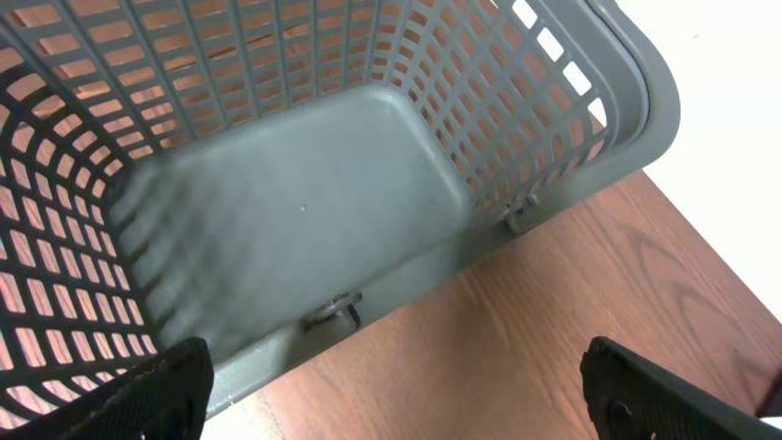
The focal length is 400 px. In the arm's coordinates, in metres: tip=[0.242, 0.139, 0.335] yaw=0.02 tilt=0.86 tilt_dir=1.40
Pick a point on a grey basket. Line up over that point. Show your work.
Grey basket: at (237, 214)
Where the gripper would land: (319, 376)
Gap right in the picture ≈ -0.103 m
Gap up in the picture ≈ 0.166 m
Picture right, in the arm's axes = (cos(yaw), sin(yaw)) = (cos(0.02), sin(0.02)) = (1.000, 0.020)
Picture up, in the arm's axes = (-sin(yaw), cos(yaw)) = (-0.020, 1.000)
Move = gap right × picture right + gap up × picture up = -0.103 × (1.000, 0.020) + 0.166 × (-0.020, 1.000) = (-0.106, 0.164) m
Target = tip + move = (0.242, 0.139) + (-0.106, 0.164) = (0.136, 0.303) m
Length of the move = √((-0.106)² + 0.164²) = 0.195 m
Lined up before moving (within 0.02 m)? 0.195 ≥ 0.02, so no
